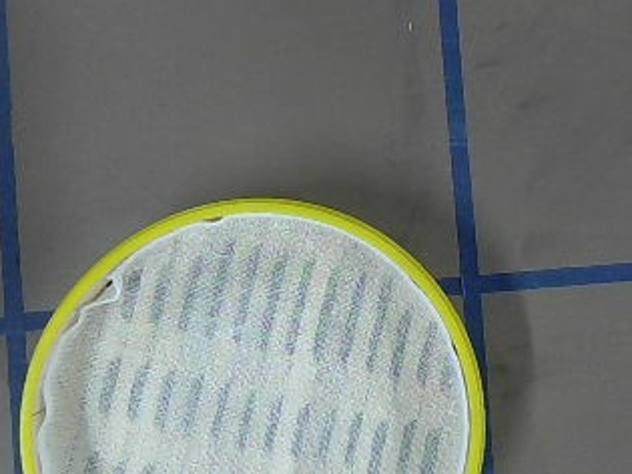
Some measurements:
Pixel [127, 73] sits 51.7 centimetres from the camera.
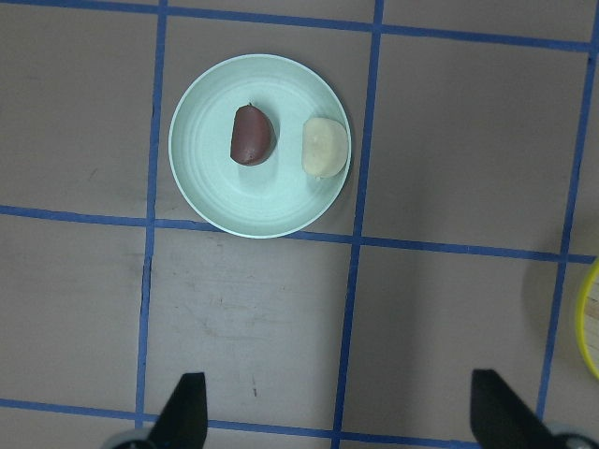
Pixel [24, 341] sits 52.1 centimetres from the camera.
